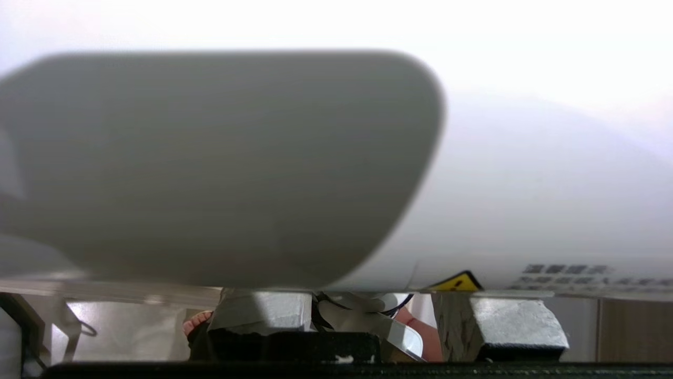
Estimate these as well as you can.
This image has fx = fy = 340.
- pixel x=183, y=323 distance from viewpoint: 854 mm
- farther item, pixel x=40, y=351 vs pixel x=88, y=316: Pixel x=88, y=316
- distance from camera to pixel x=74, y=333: 768 mm
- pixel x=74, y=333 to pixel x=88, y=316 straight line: 46 mm
